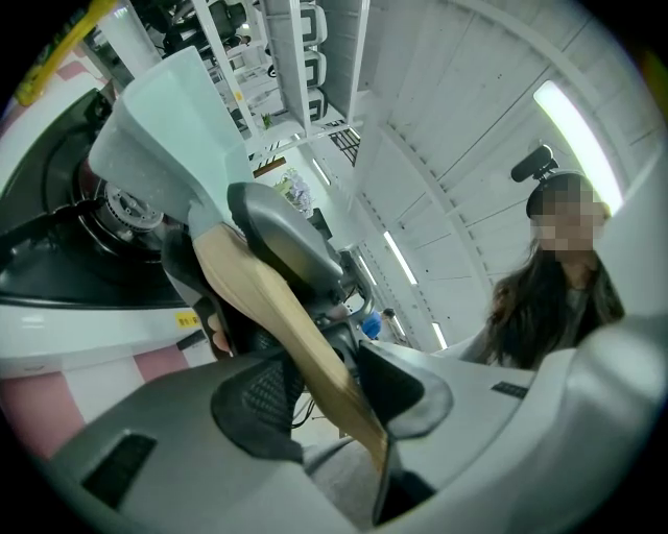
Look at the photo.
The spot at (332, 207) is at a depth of 443 cm.
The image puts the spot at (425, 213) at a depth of 231 cm.
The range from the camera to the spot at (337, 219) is 446 cm.
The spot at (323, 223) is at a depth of 112 cm.
